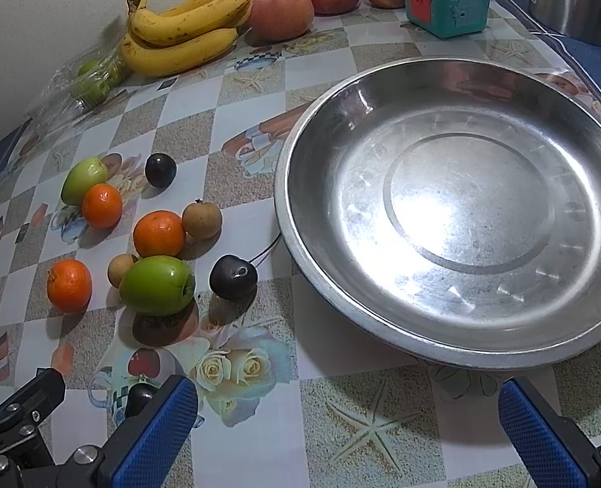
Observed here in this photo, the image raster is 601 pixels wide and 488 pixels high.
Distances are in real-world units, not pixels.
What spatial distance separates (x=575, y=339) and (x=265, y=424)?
160 mm

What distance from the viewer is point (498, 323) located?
0.165 metres

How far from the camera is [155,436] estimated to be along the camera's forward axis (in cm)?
7.8

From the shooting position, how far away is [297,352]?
18.7 cm

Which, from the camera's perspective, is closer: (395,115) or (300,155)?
(300,155)

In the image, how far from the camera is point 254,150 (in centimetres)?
27.6

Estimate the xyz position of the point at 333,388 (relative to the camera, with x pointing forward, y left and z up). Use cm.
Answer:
(17.3, -1.6, -7.4)

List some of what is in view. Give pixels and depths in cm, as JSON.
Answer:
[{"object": "wide steel plate", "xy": [464, 202], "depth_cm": 20.9}]

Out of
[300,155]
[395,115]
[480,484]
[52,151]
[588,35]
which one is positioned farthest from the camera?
[52,151]

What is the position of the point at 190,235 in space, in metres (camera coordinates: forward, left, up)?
(0.250, 0.080, 0.007)

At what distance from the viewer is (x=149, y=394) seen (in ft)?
0.574

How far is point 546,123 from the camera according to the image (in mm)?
215

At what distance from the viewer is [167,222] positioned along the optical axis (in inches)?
8.89

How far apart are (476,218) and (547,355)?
0.102 metres

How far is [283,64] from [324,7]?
126mm

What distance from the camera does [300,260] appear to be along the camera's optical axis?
0.177 metres

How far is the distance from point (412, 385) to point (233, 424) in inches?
3.86

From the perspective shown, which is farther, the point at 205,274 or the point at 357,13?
the point at 357,13
